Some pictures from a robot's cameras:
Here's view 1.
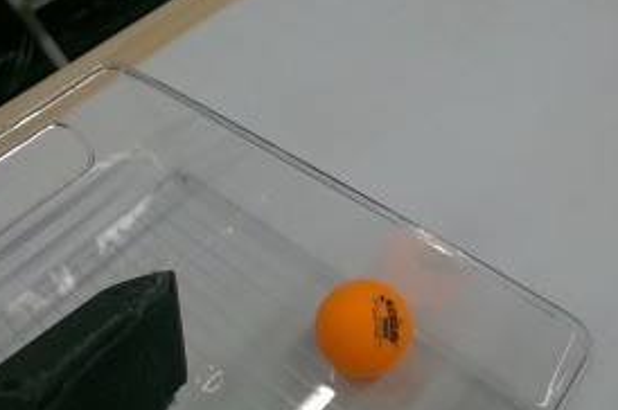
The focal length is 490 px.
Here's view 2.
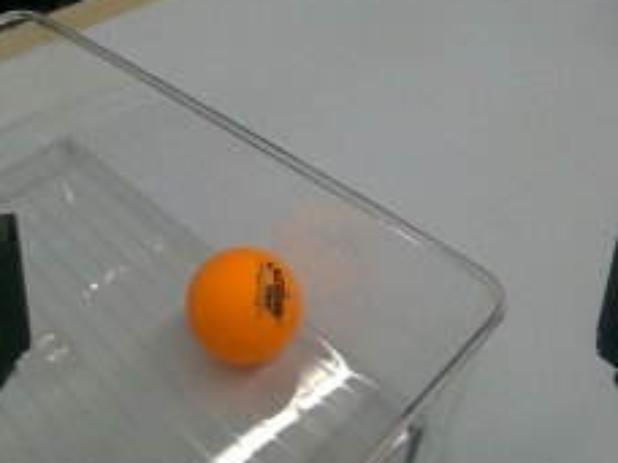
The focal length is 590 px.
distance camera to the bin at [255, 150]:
19.8 centimeters
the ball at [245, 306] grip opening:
4.0 centimeters
